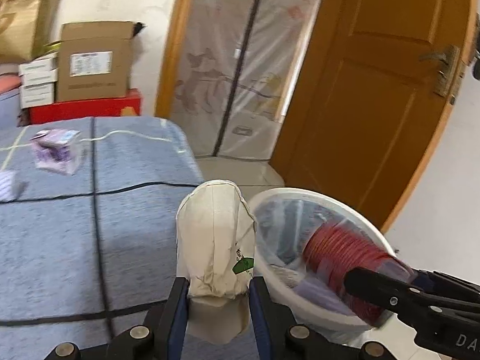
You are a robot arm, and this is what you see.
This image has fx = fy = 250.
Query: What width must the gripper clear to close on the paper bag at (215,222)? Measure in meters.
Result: 0.038 m
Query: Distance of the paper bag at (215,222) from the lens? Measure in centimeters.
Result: 13.7 cm
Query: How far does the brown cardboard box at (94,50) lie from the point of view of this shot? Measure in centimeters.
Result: 58.2 cm
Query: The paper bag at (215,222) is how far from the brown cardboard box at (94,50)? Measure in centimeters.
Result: 78.6 cm
